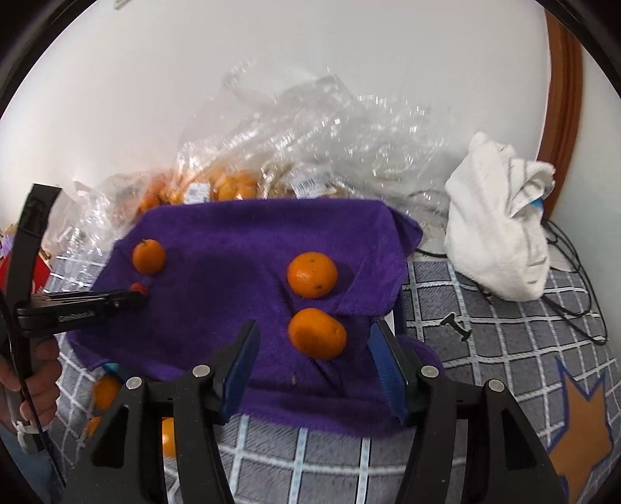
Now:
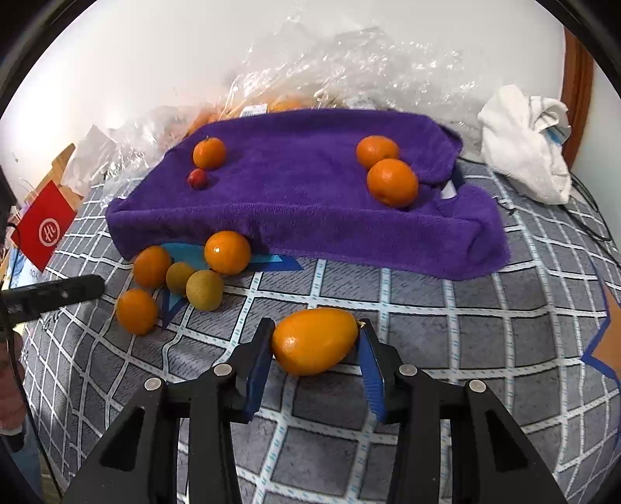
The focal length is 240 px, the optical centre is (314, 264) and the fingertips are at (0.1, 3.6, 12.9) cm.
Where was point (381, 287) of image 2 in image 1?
[296, 447]
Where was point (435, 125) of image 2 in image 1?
[389, 215]
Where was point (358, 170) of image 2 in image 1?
[289, 298]
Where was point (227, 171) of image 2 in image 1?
[165, 281]
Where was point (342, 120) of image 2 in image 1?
[283, 213]
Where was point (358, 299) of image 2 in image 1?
[275, 457]
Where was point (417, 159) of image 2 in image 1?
[361, 270]
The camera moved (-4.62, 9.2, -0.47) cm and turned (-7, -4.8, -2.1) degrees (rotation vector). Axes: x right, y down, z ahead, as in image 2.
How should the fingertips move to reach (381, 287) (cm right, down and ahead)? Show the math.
Same point in image 1: (296, 447)
Lens distortion: too large to triangulate
Estimated depth ≈ 14.5 cm
Right of the camera = (x - centre x) * depth / focal length = (381 - 314) * 14.5 / 240 = 4.0 cm
Down from the camera = (y - centre y) * depth / focal length = (287 - 264) * 14.5 / 240 = 1.4 cm
From the fingertips = (right, down, depth) - fingertips = (4.0, 1.4, 14.5) - (0.1, 3.6, 12.9) = (3.9, -2.2, 1.6) cm
If I closed now, would that point be between the fingertips? no
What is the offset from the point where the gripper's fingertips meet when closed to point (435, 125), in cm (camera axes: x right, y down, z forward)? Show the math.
Same point in image 1: (389, 215)
Lens distortion: too large to triangulate
Estimated depth ≈ 21.5 cm
Right of the camera ≈ 13.8 cm
Down from the camera ≈ -15.8 cm
From the fingertips = (right, down, depth) - fingertips = (13.8, -15.8, 21.5) - (0.1, 3.6, 12.9) = (13.7, -19.4, 8.6) cm
If I closed now, would that point be between the fingertips? no
